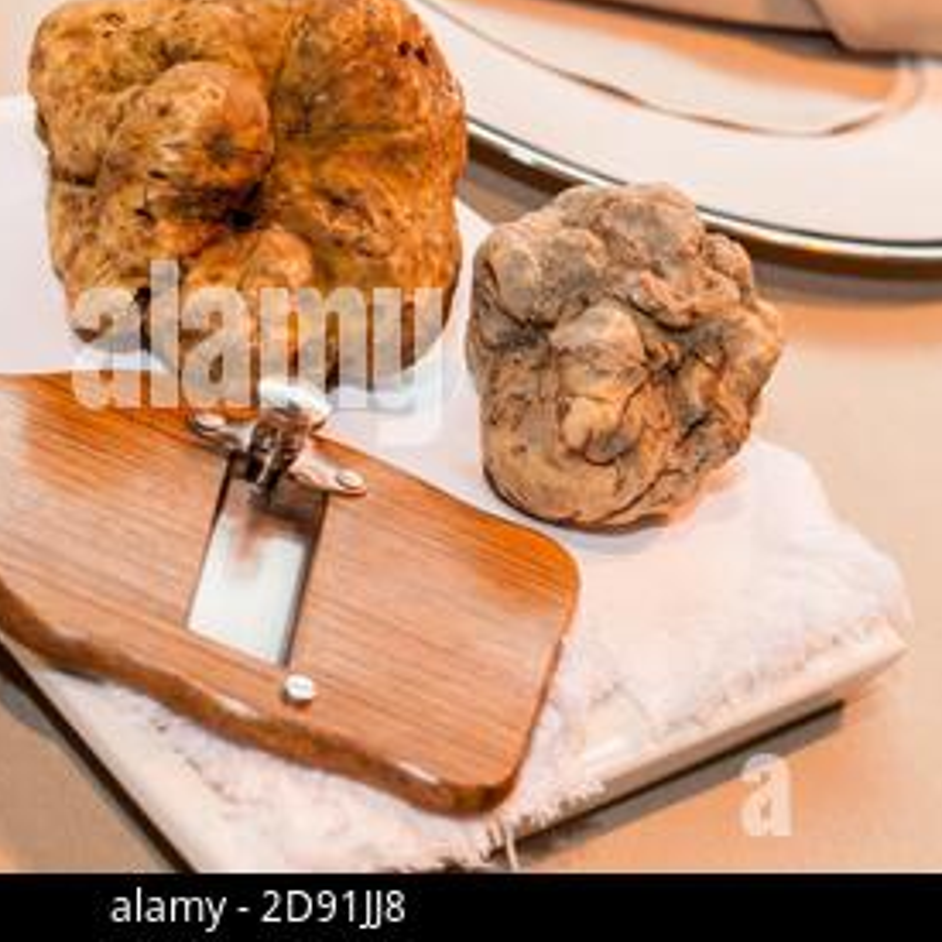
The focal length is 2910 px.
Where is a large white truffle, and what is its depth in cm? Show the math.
Pixel: (614, 354)
Opposite edges: (584, 525), (645, 186)
Span in pixels = √((645 - 584)² + (525 - 186)²) = 344 px
Actual span ≈ 6.9 cm
Depth = focal length × actual span / span in pixels = 2910 × 6.9 / 344 = 58.4 cm
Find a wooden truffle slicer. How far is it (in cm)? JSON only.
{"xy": [155, 536], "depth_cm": 54.6}
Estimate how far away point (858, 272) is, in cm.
71.6
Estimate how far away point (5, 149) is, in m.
0.642
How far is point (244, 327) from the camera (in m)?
0.582
